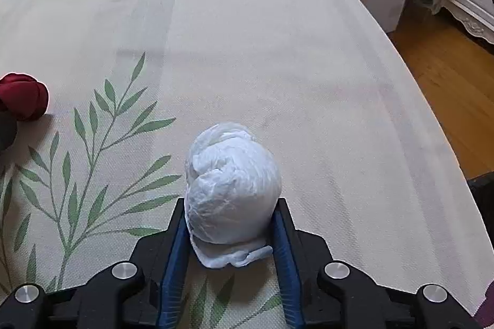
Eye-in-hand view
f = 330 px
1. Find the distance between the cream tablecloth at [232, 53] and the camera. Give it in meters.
0.190 m or so.
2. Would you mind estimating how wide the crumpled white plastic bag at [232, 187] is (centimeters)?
About 3.1 cm.
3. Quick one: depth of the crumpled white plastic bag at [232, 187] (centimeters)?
Approximately 9.5 cm.
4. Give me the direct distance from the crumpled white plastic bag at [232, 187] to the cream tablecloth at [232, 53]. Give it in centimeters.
roughly 11.3 cm
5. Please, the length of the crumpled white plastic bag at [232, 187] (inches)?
close to 2.0 in
